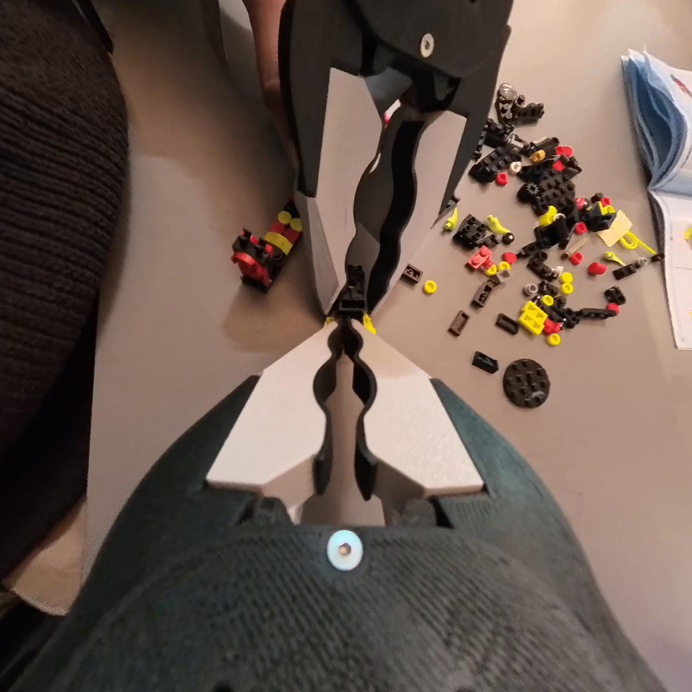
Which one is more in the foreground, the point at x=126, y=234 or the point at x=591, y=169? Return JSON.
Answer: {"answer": "point at x=126, y=234"}
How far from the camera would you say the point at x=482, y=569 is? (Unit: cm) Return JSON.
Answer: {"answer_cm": 4.7}
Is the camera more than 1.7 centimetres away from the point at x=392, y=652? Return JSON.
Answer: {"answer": true}
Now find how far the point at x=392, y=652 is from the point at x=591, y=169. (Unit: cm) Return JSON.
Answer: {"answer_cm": 33.0}
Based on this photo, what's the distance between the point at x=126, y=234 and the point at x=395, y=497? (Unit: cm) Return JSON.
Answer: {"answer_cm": 19.1}
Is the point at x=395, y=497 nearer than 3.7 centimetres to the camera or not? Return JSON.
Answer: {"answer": false}
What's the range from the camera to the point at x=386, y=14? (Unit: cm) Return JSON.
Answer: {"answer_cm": 9.4}
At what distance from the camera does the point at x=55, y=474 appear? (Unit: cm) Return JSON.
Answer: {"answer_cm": 15.0}
